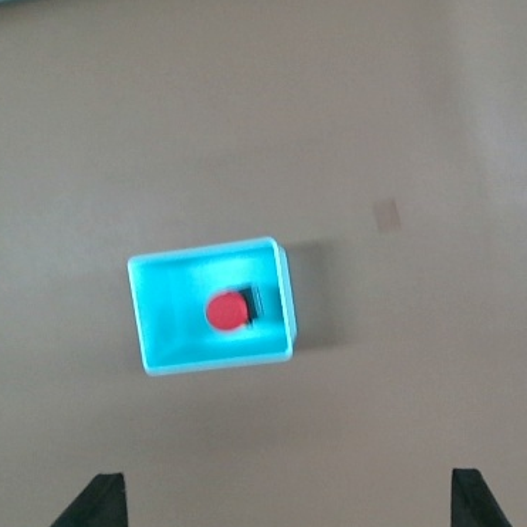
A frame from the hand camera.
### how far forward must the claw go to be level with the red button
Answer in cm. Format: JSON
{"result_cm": 35.1}

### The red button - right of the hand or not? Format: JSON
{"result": false}

